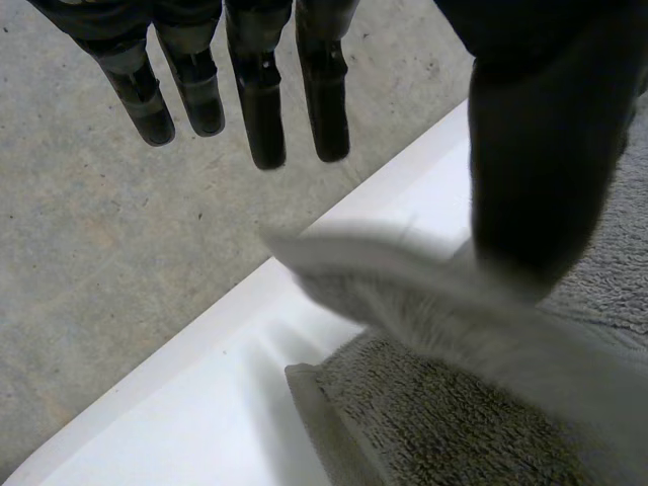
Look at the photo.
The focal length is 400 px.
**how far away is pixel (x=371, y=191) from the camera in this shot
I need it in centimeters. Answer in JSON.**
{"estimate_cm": 50.2}

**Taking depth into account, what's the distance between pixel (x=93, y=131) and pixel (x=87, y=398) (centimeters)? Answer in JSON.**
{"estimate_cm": 31.7}

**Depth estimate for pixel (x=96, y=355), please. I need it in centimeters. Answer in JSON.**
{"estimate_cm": 47.4}

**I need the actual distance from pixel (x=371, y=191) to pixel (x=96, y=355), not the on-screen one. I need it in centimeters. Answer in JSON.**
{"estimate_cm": 38.9}

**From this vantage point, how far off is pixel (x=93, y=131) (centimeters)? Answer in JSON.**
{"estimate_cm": 45.7}

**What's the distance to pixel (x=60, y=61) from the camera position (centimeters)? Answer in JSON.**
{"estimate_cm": 44.1}

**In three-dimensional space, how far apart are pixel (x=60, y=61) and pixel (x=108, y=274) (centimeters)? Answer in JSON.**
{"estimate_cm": 24.7}

